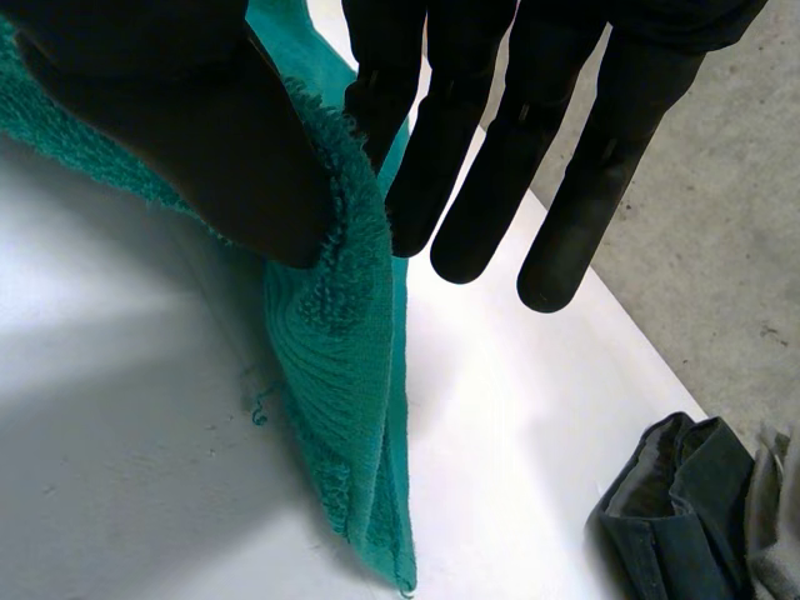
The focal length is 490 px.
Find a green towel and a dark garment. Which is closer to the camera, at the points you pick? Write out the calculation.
Green towel: pixel (323, 330), depth: about 12.5 cm
Dark garment: pixel (670, 515), depth: about 23.2 cm
Compare the depths: 12.5 < 23.2
Closer to the camera: green towel
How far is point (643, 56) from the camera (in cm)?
9.8
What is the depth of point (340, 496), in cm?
14.9
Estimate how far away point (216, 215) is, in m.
0.080
